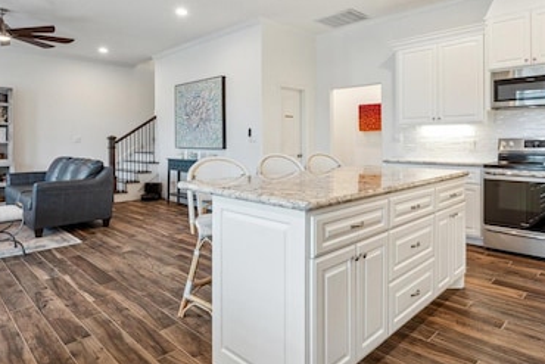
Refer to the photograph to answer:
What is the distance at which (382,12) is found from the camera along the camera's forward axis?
501 centimetres

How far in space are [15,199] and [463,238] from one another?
557cm

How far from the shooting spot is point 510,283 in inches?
126

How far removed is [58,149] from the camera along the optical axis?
7.46 m

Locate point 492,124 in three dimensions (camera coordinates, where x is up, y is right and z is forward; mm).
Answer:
(689, 2554, 4372)

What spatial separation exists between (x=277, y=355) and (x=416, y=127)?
4052 millimetres

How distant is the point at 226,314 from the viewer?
202 cm

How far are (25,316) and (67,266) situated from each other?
1053 millimetres

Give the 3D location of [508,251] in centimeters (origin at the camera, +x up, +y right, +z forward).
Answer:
(-67, 238, 395)

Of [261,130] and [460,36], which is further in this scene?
[261,130]

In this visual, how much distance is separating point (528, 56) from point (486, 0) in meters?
1.05

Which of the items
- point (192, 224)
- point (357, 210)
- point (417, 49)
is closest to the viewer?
point (357, 210)

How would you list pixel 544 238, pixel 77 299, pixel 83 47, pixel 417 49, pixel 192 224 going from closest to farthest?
pixel 192 224 < pixel 77 299 < pixel 544 238 < pixel 417 49 < pixel 83 47

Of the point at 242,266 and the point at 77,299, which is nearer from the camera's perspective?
the point at 242,266

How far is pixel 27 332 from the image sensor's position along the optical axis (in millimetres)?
2489

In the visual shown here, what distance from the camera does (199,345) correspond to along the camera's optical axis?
2.35 metres

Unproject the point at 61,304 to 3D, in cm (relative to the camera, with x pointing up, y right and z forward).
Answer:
(-88, -155, 290)

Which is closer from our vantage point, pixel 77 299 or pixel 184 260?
pixel 77 299

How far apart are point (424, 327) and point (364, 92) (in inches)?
223

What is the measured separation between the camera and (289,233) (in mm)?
1658

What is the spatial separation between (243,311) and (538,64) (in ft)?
12.3

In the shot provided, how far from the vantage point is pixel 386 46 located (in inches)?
207

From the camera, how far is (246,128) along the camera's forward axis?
5.70m
